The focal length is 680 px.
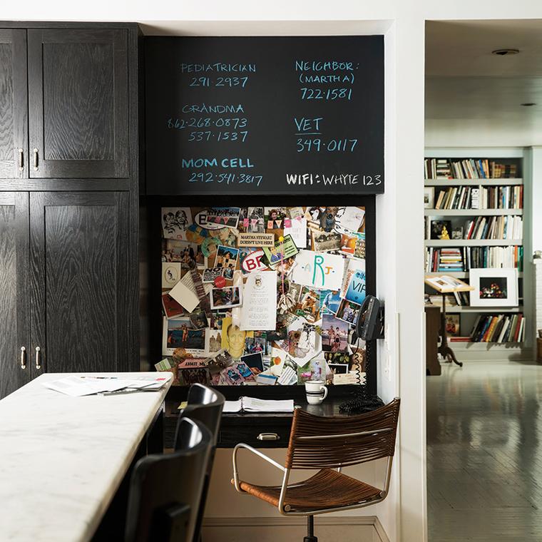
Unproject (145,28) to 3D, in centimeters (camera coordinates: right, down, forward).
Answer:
(-59, -113, 321)

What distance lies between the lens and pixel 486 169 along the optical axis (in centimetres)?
968

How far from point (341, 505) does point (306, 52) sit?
6.91 ft

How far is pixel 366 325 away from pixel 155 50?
1.69 m

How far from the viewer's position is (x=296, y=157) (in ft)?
11.0

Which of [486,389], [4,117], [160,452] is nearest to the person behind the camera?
[160,452]

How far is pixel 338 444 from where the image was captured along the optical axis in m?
2.55

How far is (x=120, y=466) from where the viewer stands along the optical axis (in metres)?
1.26

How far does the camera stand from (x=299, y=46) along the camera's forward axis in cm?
335

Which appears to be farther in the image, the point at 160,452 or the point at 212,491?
the point at 212,491

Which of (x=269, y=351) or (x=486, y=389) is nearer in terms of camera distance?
(x=269, y=351)

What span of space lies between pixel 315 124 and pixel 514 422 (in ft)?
12.6

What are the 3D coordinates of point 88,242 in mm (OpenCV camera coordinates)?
(-834, -132, 3121)

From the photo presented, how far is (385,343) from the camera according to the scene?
3.35 metres

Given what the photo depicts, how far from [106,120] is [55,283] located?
78cm

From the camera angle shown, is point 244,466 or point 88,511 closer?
point 88,511

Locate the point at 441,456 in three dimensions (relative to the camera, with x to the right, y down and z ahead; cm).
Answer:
(124, 135, 499)

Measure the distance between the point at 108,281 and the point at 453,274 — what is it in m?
7.40

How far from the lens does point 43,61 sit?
3107 millimetres

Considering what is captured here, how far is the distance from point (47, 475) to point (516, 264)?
9.41m

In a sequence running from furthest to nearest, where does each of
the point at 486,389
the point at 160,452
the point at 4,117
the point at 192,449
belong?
the point at 486,389
the point at 4,117
the point at 160,452
the point at 192,449

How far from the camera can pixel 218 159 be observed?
334cm

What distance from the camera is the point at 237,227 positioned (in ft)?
11.8
